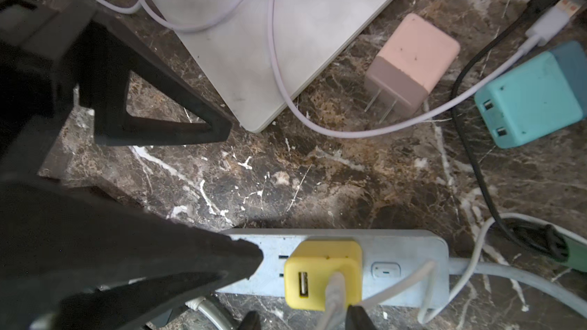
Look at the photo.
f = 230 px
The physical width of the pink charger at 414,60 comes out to 4.0cm.
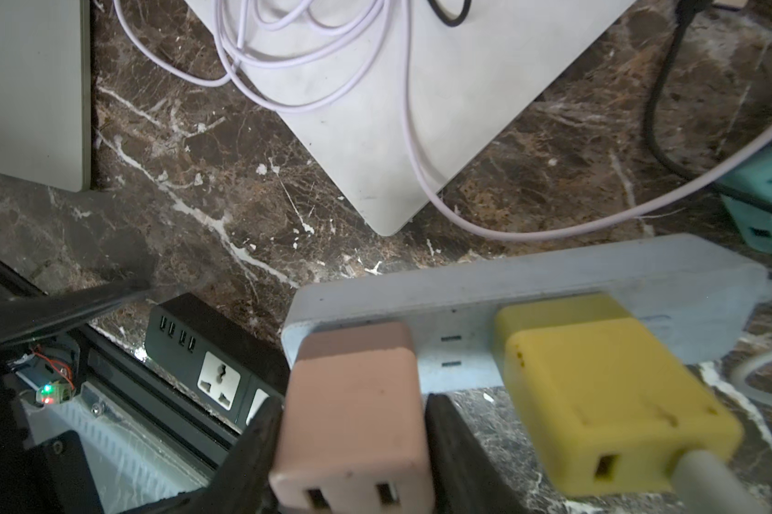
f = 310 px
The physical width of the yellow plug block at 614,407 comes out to 4.3cm.
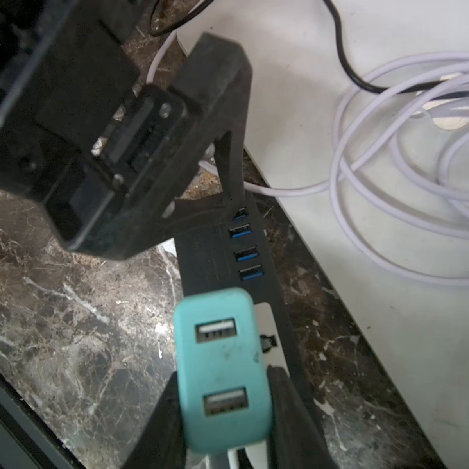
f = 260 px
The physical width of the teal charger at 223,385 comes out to 2.4cm.
